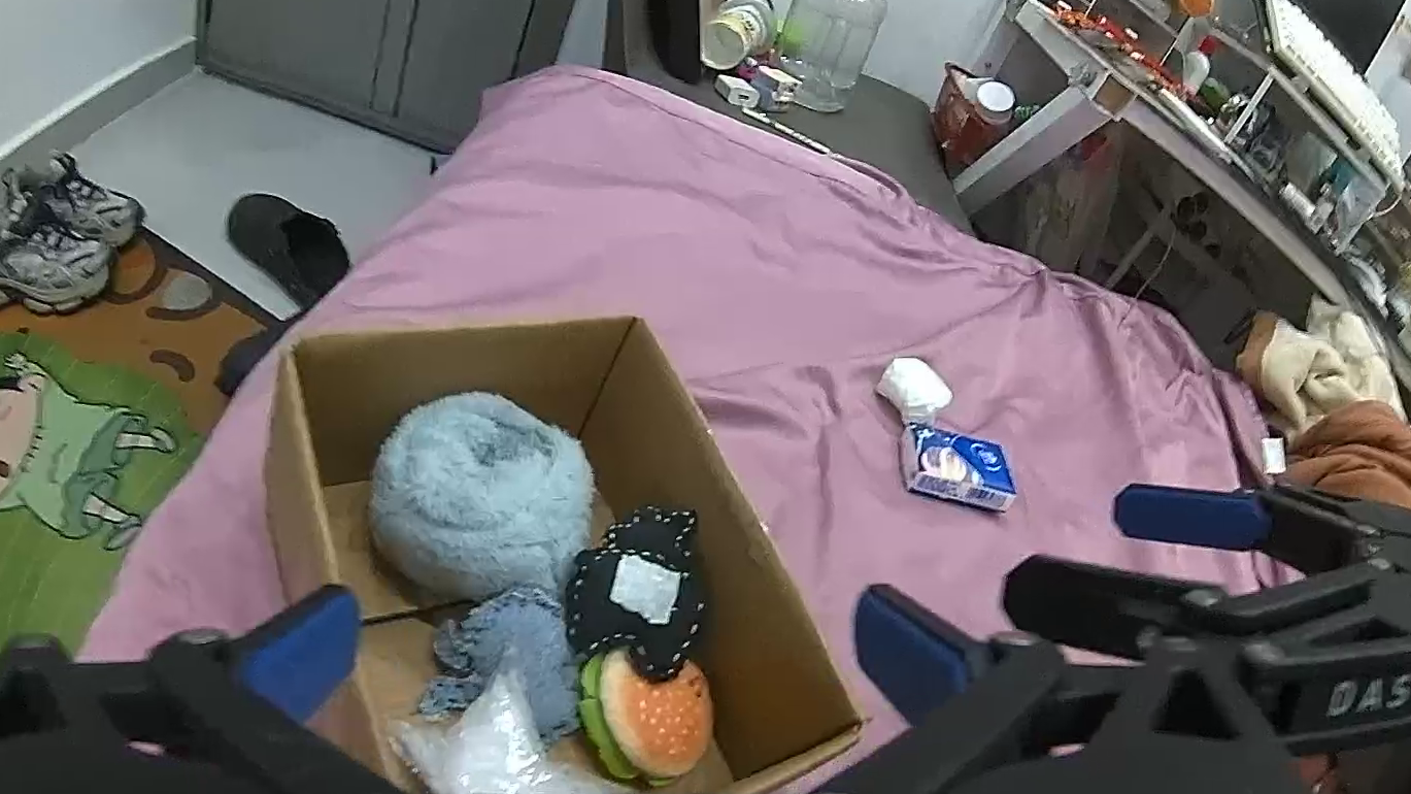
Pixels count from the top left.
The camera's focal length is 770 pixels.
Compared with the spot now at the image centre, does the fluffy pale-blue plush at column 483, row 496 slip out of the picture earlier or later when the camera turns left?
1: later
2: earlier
1
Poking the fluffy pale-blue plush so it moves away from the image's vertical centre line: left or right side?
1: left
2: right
2
